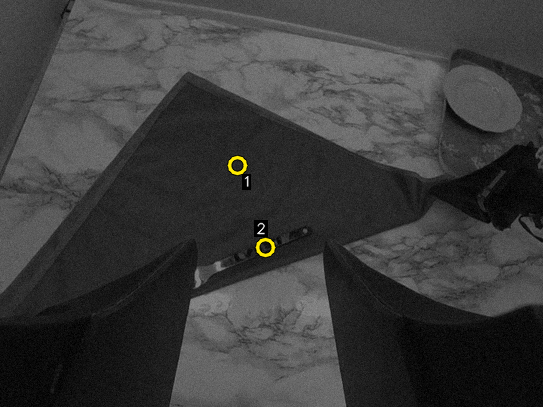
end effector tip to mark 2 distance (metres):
0.282
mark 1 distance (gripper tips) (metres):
0.340
